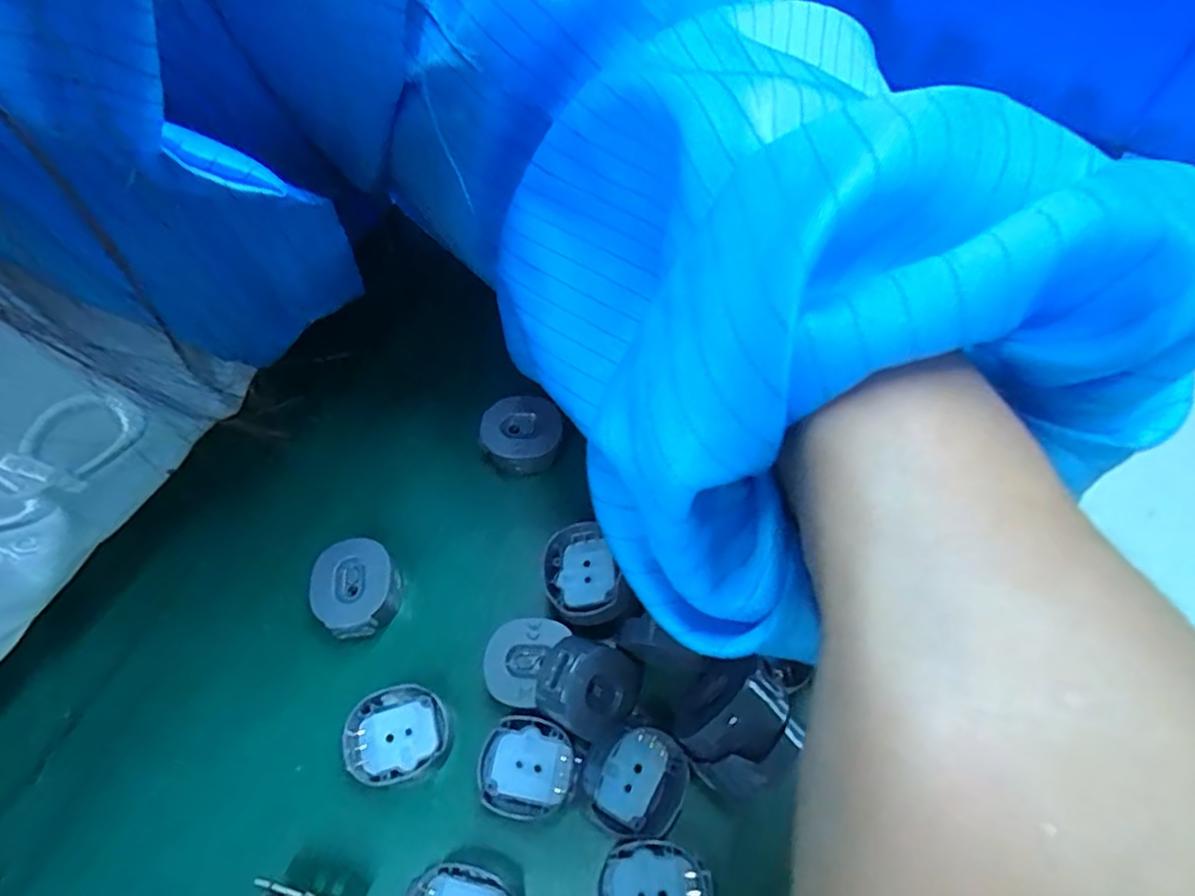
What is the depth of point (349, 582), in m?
0.20
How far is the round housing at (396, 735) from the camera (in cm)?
18.9
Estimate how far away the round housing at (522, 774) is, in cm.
18.3
